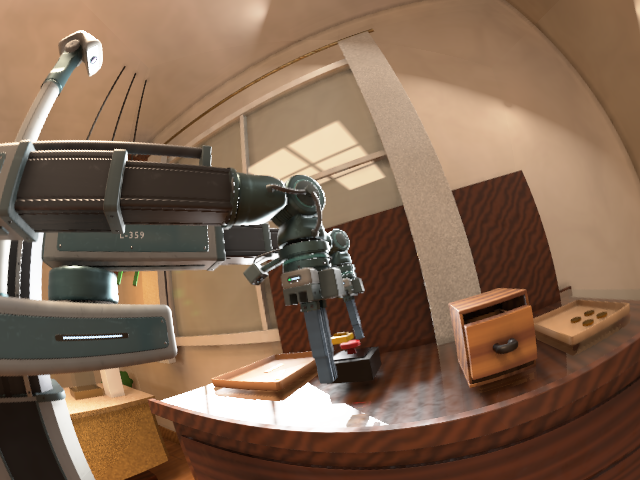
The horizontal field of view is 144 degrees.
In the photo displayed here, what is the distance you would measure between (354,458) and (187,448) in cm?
49.9

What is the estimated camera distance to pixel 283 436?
36.1cm

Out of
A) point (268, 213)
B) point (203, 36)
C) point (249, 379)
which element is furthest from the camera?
point (203, 36)

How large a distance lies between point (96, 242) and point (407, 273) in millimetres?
967

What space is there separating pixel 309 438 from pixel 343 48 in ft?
5.57

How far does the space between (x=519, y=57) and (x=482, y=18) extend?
450 mm

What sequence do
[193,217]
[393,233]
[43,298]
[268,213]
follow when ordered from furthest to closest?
[43,298]
[393,233]
[268,213]
[193,217]

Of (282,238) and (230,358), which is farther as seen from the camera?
(230,358)

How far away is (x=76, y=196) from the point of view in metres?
0.16

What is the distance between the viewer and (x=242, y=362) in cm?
126.7

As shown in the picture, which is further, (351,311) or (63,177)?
(351,311)

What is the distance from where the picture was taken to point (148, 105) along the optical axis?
170.5 centimetres

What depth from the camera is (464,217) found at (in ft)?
2.94

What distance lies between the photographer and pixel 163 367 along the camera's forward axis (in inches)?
60.50

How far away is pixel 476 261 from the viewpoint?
2.801ft

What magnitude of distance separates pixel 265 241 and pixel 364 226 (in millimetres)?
633

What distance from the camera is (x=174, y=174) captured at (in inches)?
9.45

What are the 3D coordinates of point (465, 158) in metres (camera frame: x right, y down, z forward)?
(0.668, -0.374, 0.996)

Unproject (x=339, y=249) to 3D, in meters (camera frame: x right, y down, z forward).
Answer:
(0.048, 0.023, 0.623)

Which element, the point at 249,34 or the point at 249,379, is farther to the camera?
the point at 249,34

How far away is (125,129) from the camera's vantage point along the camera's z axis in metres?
1.84

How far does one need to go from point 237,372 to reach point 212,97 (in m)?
2.06

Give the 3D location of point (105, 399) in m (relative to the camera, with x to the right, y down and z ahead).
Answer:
(-1.215, 0.904, 0.869)
